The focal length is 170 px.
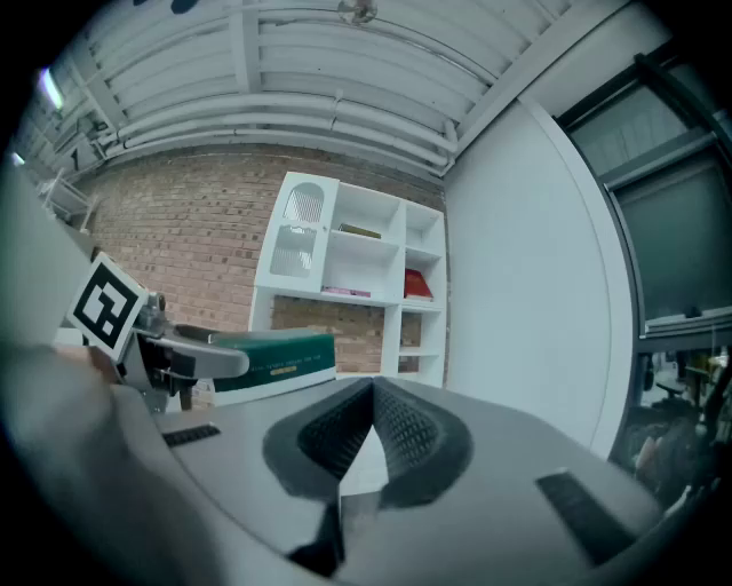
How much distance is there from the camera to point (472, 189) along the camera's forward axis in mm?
1193

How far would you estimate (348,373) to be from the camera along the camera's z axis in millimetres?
1051

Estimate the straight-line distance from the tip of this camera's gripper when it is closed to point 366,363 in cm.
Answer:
108.4

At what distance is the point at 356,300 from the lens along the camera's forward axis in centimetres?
87.8

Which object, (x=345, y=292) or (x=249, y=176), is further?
(x=249, y=176)

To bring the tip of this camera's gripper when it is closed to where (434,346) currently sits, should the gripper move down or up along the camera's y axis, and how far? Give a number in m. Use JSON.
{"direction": "down", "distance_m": 0.274}

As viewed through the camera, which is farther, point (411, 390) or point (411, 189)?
point (411, 189)

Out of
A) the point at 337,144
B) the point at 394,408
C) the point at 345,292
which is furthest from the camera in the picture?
the point at 337,144

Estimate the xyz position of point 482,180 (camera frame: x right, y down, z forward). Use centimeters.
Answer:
(88.9, -88.4, 109.1)

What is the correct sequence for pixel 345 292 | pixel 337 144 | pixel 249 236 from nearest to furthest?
pixel 345 292 → pixel 249 236 → pixel 337 144

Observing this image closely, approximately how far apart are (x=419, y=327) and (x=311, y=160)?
160.7 centimetres

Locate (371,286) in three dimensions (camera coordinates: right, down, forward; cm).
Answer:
(0.7, -3.1, 111.5)

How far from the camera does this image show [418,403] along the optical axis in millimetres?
70

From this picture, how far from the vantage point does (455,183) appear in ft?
4.602

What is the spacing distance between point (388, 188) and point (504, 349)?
1.486 meters

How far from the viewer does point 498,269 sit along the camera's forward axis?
3.136 feet

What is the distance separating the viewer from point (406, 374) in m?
1.098

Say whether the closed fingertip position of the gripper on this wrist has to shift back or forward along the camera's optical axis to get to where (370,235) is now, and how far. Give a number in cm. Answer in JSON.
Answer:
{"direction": "forward", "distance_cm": 80.6}

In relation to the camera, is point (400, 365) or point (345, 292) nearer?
point (345, 292)

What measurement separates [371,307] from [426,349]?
1.488ft

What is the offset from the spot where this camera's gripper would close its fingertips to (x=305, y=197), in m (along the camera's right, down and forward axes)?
(-0.334, -0.553, 0.714)

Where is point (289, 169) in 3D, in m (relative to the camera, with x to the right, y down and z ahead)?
(-0.639, -0.970, 1.139)

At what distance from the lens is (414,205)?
1017 mm

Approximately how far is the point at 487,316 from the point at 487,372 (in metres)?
0.362

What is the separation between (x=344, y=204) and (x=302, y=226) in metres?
0.405

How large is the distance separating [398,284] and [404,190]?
3.333 feet

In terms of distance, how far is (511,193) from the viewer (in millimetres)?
846
